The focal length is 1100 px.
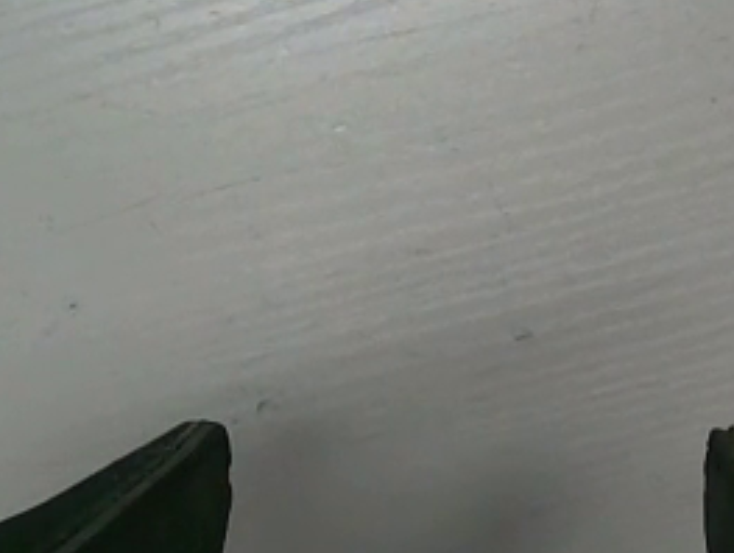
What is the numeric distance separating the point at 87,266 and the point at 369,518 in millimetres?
76

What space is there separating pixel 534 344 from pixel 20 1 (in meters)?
0.119

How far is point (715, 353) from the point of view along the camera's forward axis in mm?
224

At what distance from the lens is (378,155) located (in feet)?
0.719

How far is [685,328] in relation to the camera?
22.3 centimetres

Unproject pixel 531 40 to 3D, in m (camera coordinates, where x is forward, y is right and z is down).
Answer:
(0.216, 0.033, -0.046)

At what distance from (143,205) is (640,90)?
101 millimetres

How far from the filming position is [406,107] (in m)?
0.218

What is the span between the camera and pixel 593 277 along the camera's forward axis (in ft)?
0.728

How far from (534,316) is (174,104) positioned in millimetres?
82

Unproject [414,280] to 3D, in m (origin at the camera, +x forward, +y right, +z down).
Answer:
(0.223, 0.010, 0.001)

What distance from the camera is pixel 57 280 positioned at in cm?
22.3

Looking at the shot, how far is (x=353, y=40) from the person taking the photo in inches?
8.51

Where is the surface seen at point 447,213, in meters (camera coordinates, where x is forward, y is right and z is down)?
(0.221, 0.017, -0.012)

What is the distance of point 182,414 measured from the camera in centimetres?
22.7

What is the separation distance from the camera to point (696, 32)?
0.705 ft

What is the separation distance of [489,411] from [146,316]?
0.235ft

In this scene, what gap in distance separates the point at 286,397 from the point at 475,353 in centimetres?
4.0
